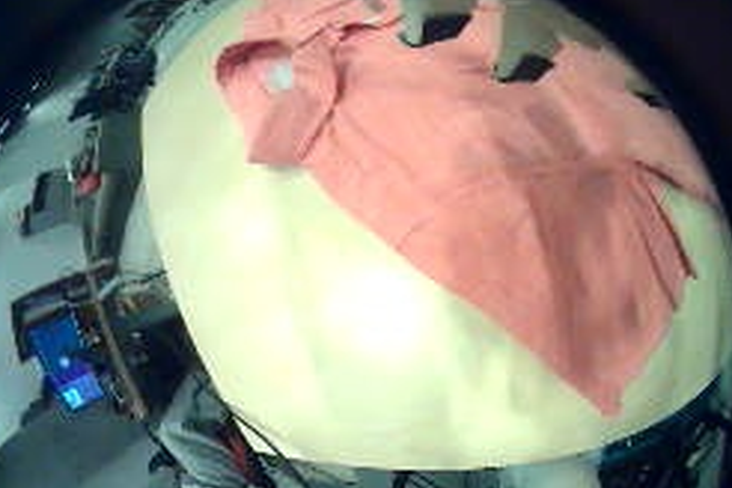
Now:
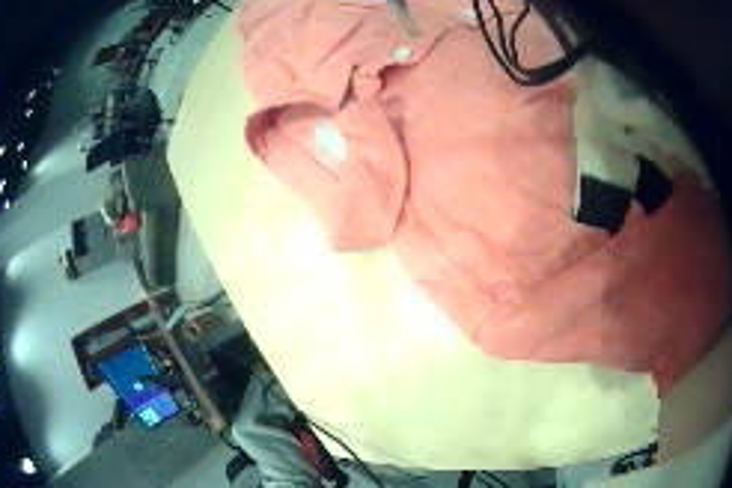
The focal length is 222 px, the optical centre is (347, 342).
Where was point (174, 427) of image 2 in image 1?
[97, 412]
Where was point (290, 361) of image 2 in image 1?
[217, 338]
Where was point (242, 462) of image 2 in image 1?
[164, 460]
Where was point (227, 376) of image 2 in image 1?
[156, 364]
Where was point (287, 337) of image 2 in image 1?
[212, 302]
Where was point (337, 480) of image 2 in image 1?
[265, 486]
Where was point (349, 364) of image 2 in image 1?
[276, 335]
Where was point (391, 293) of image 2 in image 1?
[332, 246]
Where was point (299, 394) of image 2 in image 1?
[219, 374]
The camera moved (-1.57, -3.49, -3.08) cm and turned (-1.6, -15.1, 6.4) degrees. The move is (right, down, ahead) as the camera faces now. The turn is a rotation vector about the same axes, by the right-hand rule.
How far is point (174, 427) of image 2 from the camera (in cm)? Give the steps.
In image 1: (97, 412)
Lens distortion: too large to triangulate
Depth ≈ 195.7 cm
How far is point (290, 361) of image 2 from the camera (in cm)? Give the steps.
In image 1: (217, 338)
Lens distortion: too large to triangulate
Depth ≈ 34.1 cm
